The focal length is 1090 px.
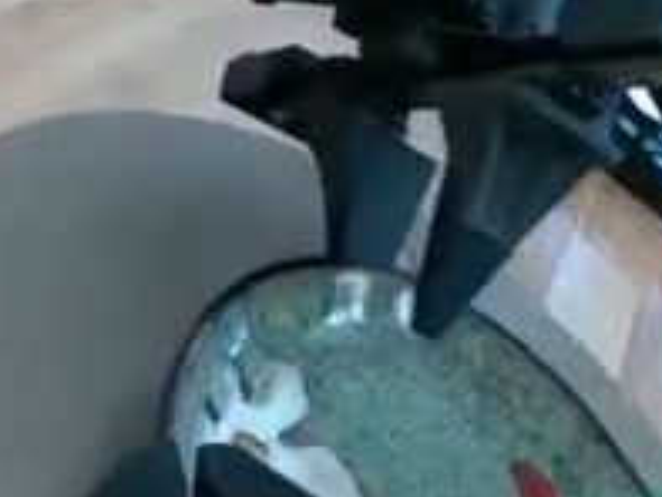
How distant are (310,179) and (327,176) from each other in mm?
121

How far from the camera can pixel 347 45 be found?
0.63m

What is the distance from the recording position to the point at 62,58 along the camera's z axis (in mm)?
456

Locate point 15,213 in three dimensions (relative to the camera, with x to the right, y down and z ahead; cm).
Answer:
(-11.1, -1.3, 37.3)

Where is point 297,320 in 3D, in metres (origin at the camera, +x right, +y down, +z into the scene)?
(-0.012, 0.024, 0.360)

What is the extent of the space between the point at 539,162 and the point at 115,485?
28.9 cm

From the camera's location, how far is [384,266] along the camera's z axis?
38.5 cm

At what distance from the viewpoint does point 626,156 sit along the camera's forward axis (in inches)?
27.96

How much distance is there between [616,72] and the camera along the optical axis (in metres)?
0.33

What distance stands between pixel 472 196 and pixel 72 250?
0.14 metres

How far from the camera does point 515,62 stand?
0.34 m

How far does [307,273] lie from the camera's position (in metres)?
0.36

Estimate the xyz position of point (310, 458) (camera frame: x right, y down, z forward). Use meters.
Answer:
(-0.007, 0.068, 0.354)

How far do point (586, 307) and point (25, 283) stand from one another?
31.9 centimetres

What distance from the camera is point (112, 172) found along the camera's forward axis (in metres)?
0.42

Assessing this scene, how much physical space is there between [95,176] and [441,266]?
142 millimetres

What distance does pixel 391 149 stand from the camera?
39.7 cm
